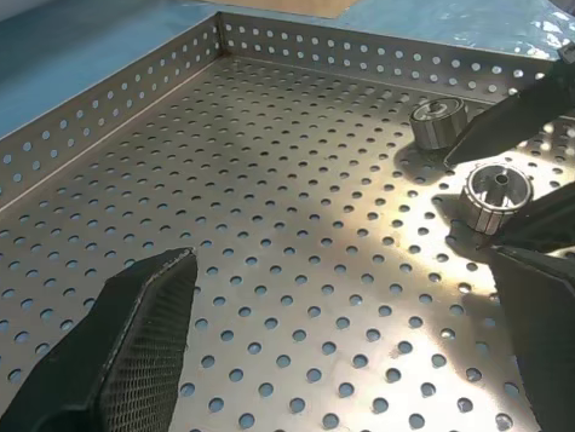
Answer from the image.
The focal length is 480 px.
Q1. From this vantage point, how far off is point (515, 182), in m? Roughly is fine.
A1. 0.25 meters.

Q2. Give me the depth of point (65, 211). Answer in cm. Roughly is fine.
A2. 31 centimeters.

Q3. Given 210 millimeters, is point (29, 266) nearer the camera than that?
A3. No.

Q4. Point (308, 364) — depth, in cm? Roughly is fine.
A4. 21 centimeters.

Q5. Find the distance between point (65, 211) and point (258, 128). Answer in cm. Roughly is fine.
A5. 15 centimeters.

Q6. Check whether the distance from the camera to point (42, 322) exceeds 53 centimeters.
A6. No.

